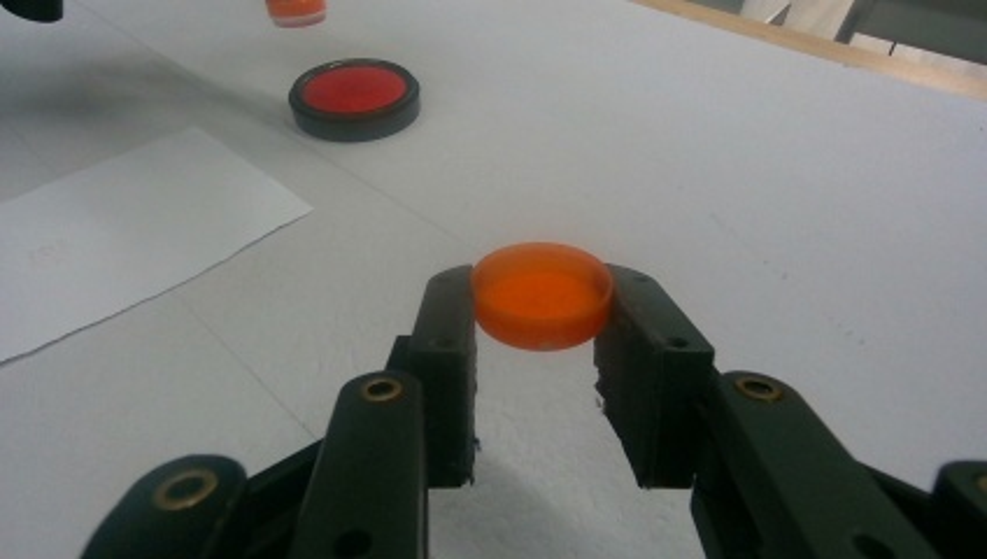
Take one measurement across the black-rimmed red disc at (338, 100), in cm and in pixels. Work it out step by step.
Real span ≈ 6.6 cm
Endpoints: (289, 100), (417, 100)
Span in the image = 417 - 289 = 128 px
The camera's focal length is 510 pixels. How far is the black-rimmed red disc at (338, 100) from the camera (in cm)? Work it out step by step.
Depth = focal length × real span / span in the image = 510 × 6.6 / 128 = 26.3 cm
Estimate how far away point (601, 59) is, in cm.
32.9
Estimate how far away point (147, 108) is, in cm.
27.5
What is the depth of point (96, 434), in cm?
14.9
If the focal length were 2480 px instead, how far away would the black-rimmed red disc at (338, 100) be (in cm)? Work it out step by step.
Depth = focal length × real span / span in the image = 2480 × 6.6 / 128 = 127.9 cm
